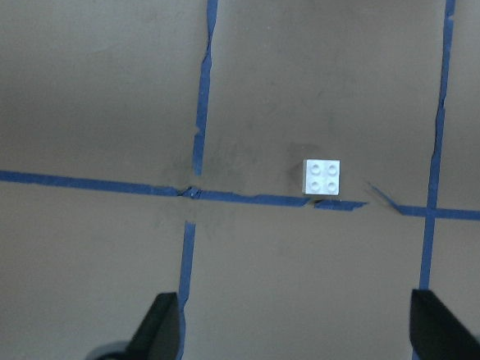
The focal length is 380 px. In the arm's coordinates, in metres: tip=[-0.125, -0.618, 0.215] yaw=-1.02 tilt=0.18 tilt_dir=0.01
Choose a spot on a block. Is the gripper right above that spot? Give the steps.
Block: pixel (320, 173)
Going straight down, the gripper lands at: (257, 230)
Gap right in the image ≈ 0.059 m
Gap up in the image ≈ 0.054 m
Image right, in the arm's axes = (cos(yaw), sin(yaw)) = (cos(-1.02), sin(-1.02)) = (0.523, -0.852)
Image up, in the arm's axes = (-sin(yaw), cos(yaw)) = (0.852, 0.523)
Move = gap right × image right + gap up × image up = 0.059 × (0.523, -0.852) + 0.054 × (0.852, 0.523) = (0.077, -0.022) m
Target = tip + move = (-0.125, -0.618) + (0.077, -0.022) = (-0.048, -0.640) m
Distance to move = √(0.077² + (-0.022)²) = 0.080 m
Lined up (within 0.02 m)? 0.080 ≥ 0.02, so no
